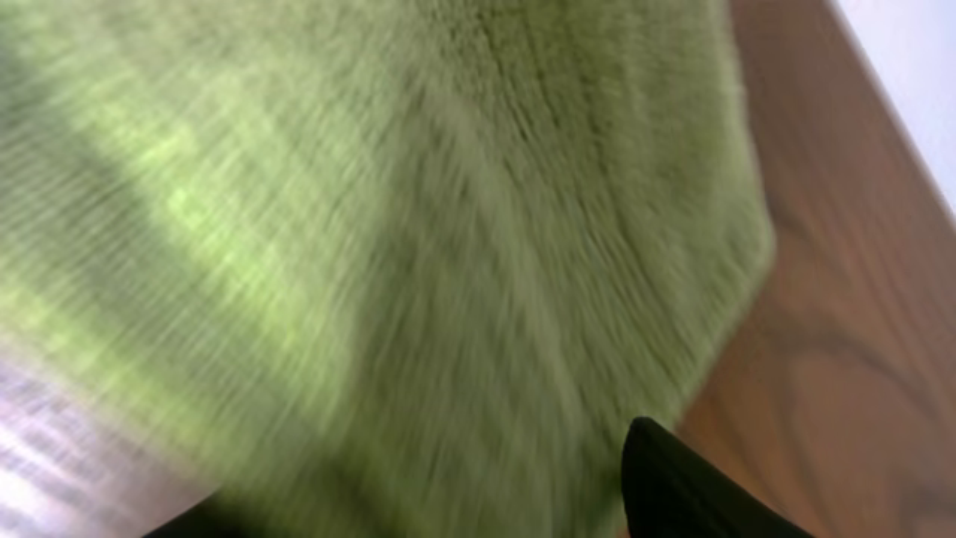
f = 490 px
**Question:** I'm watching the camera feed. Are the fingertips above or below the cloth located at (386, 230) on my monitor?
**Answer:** Below

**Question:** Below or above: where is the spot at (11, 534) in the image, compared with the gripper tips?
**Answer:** Below

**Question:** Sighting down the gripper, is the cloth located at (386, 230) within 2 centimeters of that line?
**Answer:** No

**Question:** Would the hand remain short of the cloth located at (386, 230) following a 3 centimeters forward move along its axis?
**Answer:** Yes

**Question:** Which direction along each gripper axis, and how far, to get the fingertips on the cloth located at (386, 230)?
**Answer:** Left by 2.3 centimeters; up by 2.7 centimeters; forward by 4.3 centimeters

